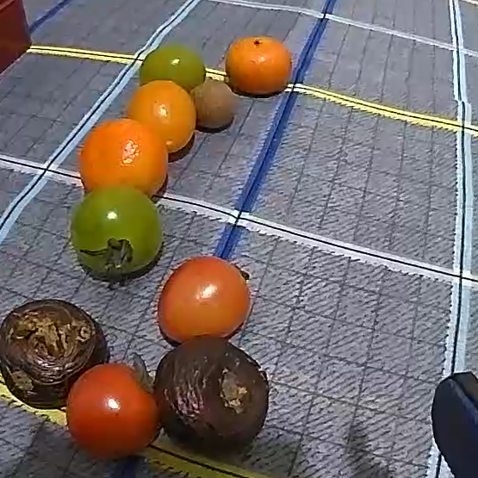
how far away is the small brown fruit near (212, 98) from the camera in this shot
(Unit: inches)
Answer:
Close to 10.5 in.
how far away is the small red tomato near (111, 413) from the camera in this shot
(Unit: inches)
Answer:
Close to 6.0 in.
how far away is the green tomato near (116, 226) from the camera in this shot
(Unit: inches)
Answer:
Close to 7.8 in.
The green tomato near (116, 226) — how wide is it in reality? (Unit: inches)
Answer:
The green tomato near (116, 226): about 1.4 in.
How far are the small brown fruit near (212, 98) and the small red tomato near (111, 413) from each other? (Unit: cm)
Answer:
~17.0 cm
